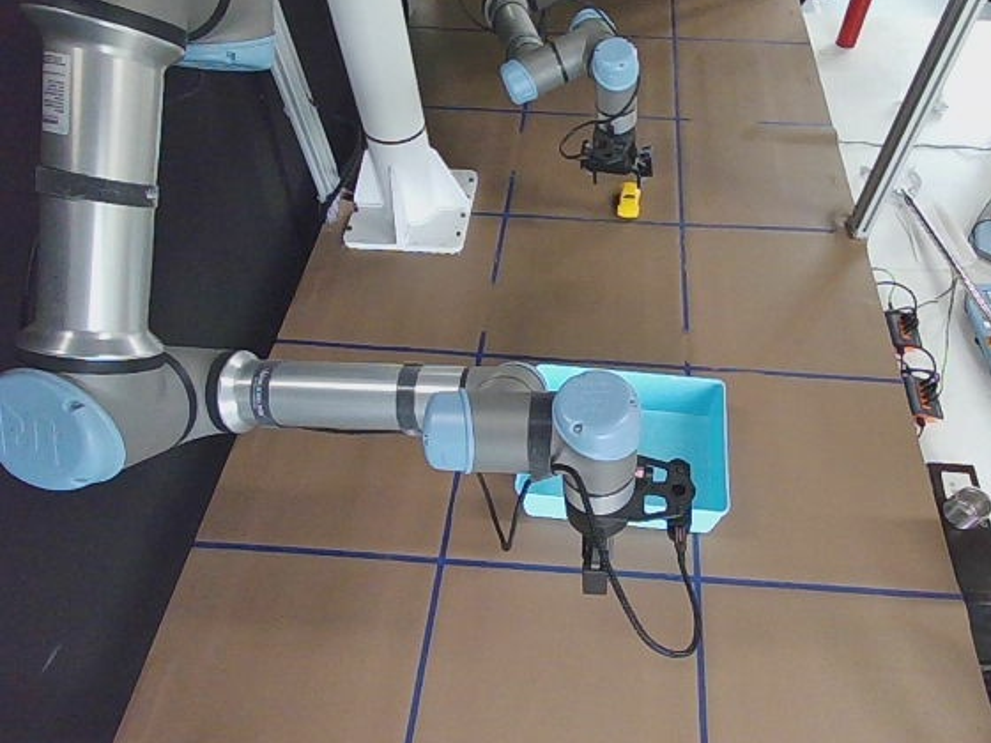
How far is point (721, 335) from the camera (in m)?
1.283
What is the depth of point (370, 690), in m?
0.917
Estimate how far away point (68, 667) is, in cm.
91.7
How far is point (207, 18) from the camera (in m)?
0.613
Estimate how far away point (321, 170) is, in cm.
138.6
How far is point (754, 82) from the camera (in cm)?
179.5
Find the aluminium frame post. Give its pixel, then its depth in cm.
(905, 145), 124.5 cm
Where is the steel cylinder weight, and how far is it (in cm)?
(967, 508), 108.4 cm
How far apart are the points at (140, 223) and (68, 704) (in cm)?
75.7
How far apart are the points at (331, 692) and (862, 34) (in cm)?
234.9
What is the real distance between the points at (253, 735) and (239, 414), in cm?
47.6
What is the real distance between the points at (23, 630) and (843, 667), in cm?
109.2
